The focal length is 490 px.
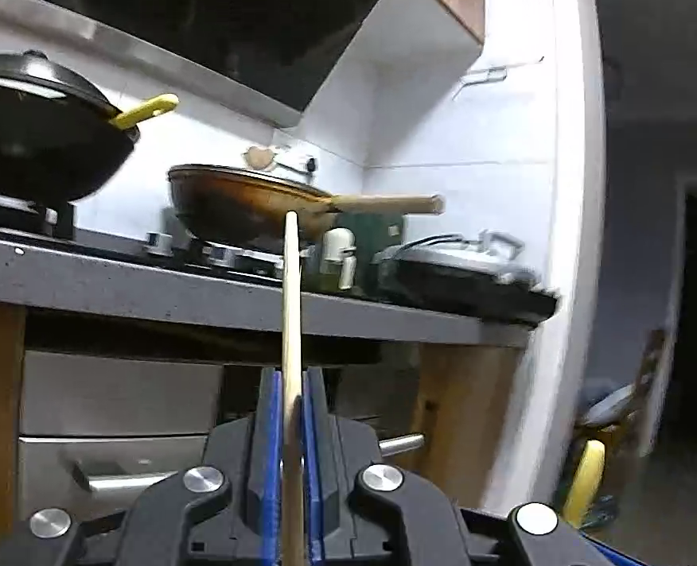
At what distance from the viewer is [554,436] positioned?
1.100m

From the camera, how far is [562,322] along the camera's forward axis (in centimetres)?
105.1

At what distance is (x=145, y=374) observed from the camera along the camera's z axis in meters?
0.413

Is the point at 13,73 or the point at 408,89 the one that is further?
the point at 408,89

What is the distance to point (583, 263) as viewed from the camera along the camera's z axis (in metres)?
1.102

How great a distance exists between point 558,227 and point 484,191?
0.233 m

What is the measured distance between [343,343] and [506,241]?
0.480 m

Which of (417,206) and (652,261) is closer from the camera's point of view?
(417,206)

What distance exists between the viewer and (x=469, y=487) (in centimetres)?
101.4

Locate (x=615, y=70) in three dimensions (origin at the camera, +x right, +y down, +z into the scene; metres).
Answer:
(1.536, -1.155, 2.269)

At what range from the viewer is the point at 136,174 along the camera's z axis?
0.948 meters

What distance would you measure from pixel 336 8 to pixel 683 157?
323.4 centimetres

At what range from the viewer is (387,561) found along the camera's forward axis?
0.233 ft

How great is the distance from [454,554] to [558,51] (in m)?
1.326

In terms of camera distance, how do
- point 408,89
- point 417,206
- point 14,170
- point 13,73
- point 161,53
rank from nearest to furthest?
point 13,73 → point 14,170 → point 417,206 → point 161,53 → point 408,89

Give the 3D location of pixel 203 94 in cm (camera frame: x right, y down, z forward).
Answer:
(-32.5, -43.4, 102.8)

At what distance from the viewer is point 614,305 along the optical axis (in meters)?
3.185
